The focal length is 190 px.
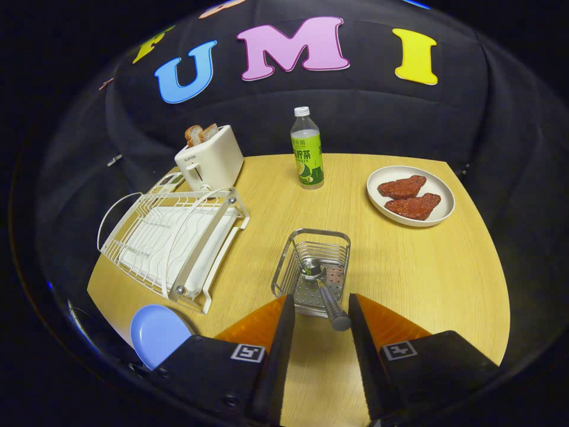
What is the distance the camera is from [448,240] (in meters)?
0.26

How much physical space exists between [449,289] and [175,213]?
2.130ft

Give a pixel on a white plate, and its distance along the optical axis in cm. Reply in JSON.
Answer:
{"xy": [410, 196], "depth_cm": 35.0}

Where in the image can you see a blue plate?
(154, 333)

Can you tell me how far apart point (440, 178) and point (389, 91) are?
1.216 feet

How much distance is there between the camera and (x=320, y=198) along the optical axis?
0.43 m

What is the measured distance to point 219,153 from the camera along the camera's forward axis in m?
0.47

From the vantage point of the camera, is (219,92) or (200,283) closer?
(200,283)

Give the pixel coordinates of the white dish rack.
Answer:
[175,243]

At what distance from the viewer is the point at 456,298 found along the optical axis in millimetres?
179

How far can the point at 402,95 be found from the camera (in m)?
0.44

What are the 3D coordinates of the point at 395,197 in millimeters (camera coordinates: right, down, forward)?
(233, -41, 362)

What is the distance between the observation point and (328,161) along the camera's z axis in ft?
1.79

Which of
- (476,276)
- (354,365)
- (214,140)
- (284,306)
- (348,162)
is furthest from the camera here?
(348,162)

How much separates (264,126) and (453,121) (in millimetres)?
713

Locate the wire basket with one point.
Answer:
[317,233]

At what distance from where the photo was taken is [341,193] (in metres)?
0.42

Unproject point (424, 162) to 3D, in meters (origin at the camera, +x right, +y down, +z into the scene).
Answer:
(0.411, -0.186, 0.458)

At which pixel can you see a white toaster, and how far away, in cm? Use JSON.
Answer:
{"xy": [211, 161], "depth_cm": 45.0}

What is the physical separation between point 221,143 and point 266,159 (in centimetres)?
19.5

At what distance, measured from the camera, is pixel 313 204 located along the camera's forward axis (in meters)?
0.41

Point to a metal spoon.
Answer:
(327, 297)

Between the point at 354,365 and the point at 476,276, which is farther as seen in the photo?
the point at 476,276
